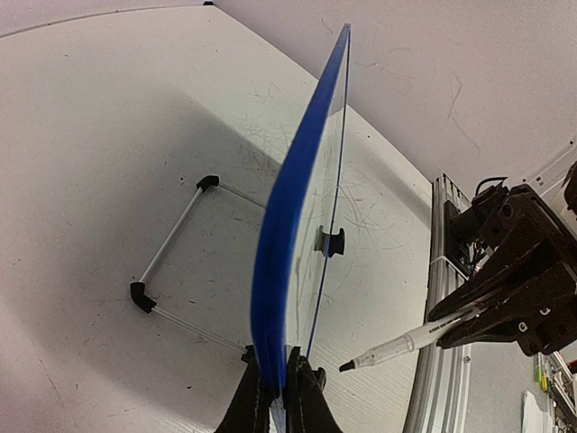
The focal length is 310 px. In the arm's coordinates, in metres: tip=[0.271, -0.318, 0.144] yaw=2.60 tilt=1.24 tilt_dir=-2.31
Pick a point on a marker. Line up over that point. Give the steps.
Marker: pixel (417, 338)
Going straight down, the gripper lands at: (183, 398)
Offset right in the picture ≈ 0.066 m
Offset up in the picture ≈ 0.015 m
Picture right, in the arm's axes = (cos(yaw), sin(yaw)) = (cos(2.60), sin(2.60)) = (-0.857, 0.516)
Picture up, in the arm's axes = (-sin(yaw), cos(yaw)) = (-0.516, -0.857)
Move = offset right × picture right + offset up × picture up = 0.066 × (-0.857, 0.516) + 0.015 × (-0.516, -0.857) = (-0.064, 0.021) m
New position = tip + move = (0.271, -0.318) + (-0.064, 0.021) = (0.207, -0.297) m
Distance to move = √((-0.064)² + 0.021²) = 0.067 m
Lined up already (within 0.02 m)? 0.067 ≥ 0.02, so no
